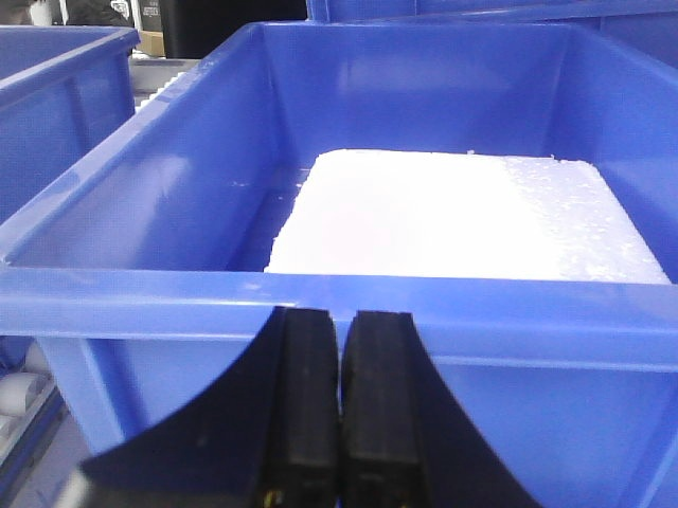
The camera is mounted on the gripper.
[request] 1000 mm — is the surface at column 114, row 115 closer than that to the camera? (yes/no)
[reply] yes
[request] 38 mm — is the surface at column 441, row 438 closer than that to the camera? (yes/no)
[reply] no
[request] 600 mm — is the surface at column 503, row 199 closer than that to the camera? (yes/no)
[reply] yes
